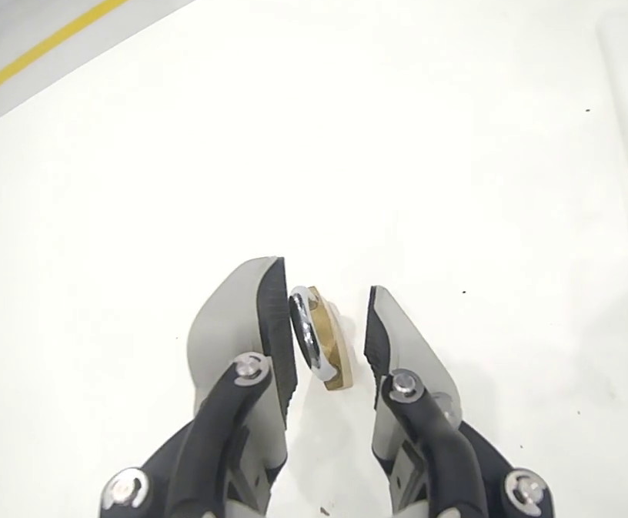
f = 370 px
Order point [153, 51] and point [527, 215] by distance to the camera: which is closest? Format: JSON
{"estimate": "point [527, 215]"}

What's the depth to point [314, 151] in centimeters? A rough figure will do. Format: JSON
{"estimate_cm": 22}

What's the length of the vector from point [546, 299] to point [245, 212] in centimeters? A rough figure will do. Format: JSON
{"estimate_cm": 17}

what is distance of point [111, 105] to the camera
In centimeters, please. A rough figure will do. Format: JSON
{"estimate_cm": 28}

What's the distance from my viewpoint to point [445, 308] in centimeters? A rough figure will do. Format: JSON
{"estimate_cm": 18}

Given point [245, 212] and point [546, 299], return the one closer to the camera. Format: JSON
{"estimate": "point [546, 299]"}

